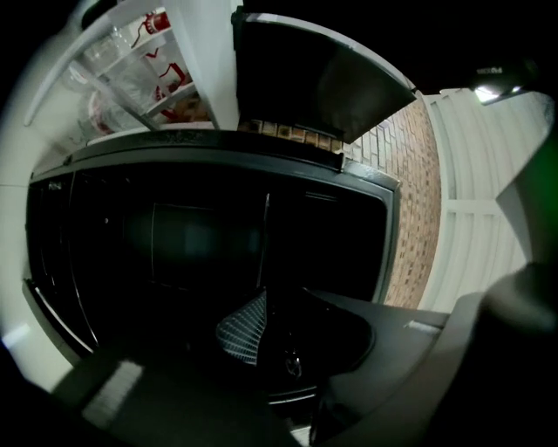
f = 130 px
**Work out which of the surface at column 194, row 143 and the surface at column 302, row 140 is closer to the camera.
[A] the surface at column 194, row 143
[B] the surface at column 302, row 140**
[A]

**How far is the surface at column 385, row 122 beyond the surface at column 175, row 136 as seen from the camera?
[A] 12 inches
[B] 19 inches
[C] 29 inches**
[B]

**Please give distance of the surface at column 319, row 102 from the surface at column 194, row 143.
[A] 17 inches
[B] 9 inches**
[A]

